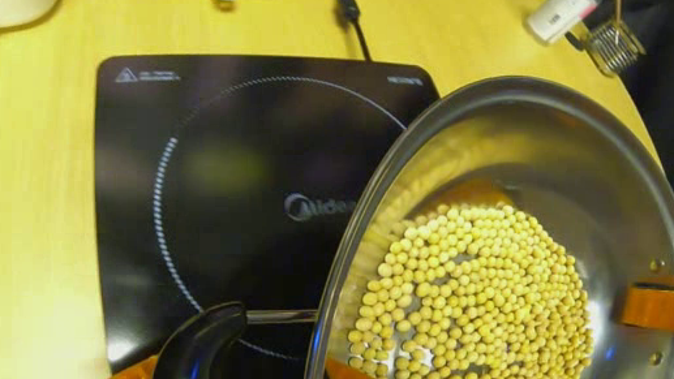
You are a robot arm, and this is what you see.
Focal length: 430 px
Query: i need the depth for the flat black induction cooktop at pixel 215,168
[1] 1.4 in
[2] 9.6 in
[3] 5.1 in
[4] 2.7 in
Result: 2
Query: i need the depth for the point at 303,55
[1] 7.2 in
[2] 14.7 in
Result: 2
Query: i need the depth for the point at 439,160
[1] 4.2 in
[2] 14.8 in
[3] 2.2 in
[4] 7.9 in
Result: 4
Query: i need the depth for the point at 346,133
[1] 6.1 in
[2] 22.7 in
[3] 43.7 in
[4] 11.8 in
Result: 4
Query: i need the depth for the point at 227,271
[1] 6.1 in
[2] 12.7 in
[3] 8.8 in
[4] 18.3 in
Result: 3
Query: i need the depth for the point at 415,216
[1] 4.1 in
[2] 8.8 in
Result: 2
